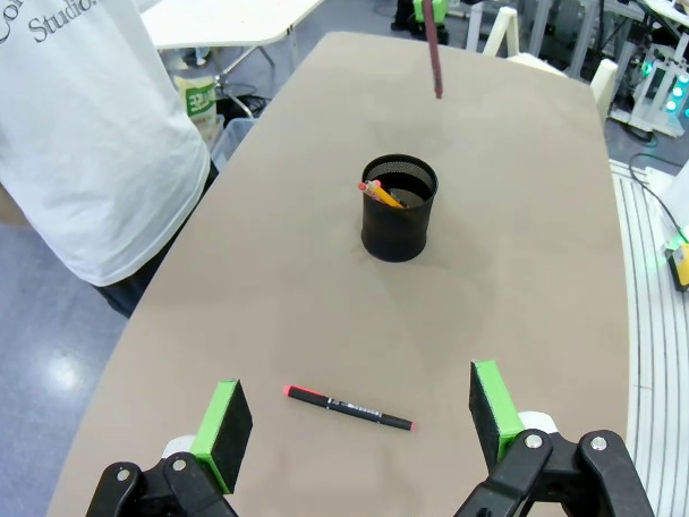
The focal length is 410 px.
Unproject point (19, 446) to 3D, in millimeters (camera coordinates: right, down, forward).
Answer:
(-1377, 780, 1212)

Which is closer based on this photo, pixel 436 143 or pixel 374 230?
pixel 374 230

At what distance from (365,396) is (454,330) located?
124 mm

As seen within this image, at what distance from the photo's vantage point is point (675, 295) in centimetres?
59.1

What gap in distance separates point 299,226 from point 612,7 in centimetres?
224.2

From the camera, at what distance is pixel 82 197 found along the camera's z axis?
0.507 meters

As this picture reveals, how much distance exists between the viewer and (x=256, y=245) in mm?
519

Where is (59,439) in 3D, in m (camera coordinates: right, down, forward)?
(-1.138, 0.710, 1.244)

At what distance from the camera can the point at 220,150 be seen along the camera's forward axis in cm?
187.4

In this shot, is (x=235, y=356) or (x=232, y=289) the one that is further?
(x=232, y=289)

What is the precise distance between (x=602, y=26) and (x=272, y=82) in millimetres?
2028

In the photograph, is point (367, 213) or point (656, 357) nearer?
point (367, 213)

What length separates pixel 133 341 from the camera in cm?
44.8

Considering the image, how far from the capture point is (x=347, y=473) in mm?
363

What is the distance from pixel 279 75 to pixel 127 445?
2.551 metres

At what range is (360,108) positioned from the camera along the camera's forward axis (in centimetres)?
67.1

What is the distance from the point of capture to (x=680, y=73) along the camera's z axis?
1724 mm

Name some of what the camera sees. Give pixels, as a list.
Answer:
- orange-yellow pencil [383, 193]
- black mesh pen holder [398, 213]
- pinkish-brown pen [435, 60]
